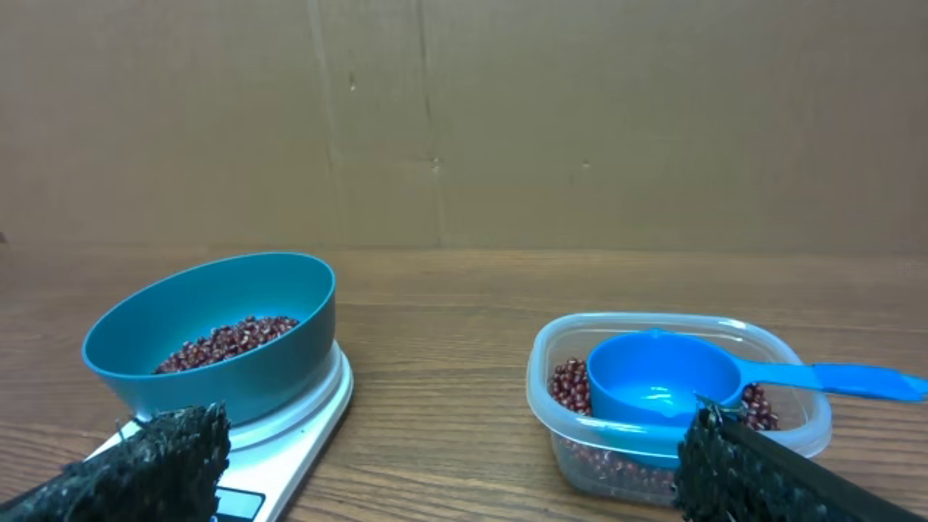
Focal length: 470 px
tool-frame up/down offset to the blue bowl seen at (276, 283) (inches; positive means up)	-5
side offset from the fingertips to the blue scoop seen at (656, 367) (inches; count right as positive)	+5
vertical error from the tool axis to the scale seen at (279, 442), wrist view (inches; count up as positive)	-7
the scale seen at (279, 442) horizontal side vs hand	left
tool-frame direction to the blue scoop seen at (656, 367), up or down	down
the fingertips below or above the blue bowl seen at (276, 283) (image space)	below
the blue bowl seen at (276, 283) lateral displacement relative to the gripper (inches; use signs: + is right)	-6
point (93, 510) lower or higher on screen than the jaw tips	lower
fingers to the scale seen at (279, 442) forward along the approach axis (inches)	6
